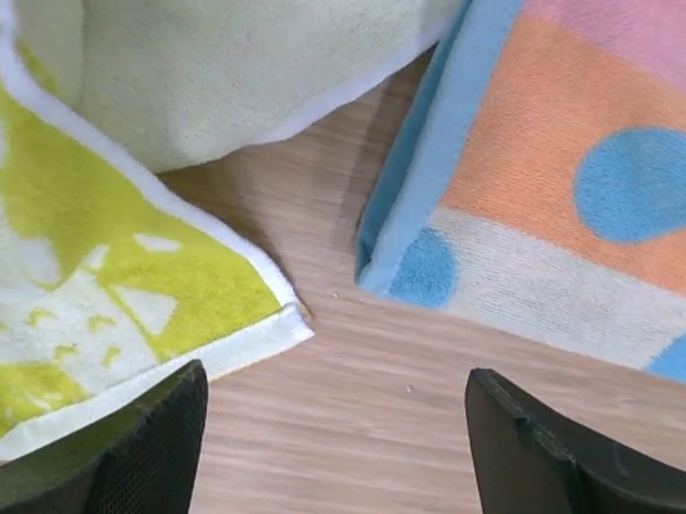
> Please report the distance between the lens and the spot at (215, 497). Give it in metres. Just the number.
0.260
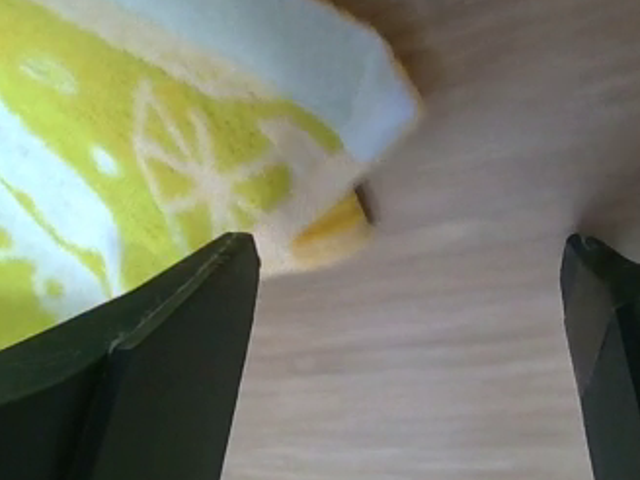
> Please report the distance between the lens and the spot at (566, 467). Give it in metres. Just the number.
0.191
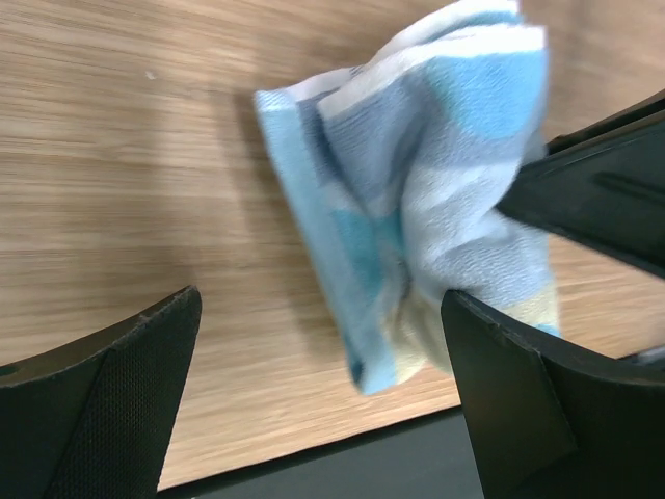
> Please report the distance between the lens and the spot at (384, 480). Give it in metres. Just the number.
0.218
